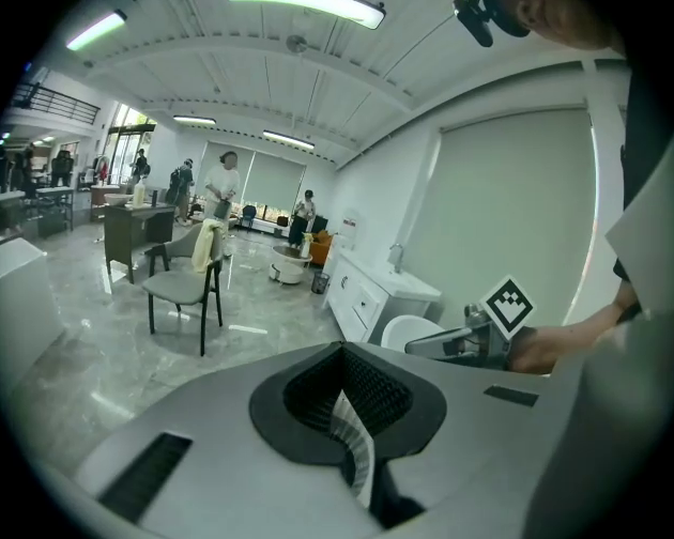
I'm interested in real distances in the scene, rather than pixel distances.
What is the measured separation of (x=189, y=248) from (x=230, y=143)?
489.9 cm

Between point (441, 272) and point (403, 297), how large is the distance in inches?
24.46

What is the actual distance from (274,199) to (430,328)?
530.1 cm

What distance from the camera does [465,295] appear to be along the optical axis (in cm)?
107.1

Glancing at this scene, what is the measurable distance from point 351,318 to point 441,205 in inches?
56.18

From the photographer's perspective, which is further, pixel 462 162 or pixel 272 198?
pixel 272 198

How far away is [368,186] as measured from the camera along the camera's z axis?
8.699 ft

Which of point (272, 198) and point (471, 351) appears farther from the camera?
point (272, 198)

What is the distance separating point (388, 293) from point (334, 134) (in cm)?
366.3

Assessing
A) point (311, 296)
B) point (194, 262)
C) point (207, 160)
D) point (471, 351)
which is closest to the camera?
point (471, 351)

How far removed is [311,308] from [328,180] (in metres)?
4.40

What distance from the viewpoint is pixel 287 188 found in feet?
15.41

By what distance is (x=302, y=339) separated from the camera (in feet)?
4.65

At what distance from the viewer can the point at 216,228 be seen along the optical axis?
1039 mm

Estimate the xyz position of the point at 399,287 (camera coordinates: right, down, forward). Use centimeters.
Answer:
(42.7, 12.2, 106.0)

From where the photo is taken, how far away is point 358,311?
4.174 ft

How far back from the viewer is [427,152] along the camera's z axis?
4.857 ft

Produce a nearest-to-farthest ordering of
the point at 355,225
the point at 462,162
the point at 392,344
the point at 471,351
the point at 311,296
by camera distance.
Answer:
the point at 471,351 → the point at 392,344 → the point at 462,162 → the point at 311,296 → the point at 355,225

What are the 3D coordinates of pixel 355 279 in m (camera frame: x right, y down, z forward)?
(0.165, 0.090, 1.417)

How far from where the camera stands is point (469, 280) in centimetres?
106.8

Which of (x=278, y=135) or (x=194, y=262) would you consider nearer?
(x=194, y=262)

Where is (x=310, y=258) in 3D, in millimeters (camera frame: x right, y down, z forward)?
(-387, -166, 2360)

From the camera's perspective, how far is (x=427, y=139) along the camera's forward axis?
1435 mm
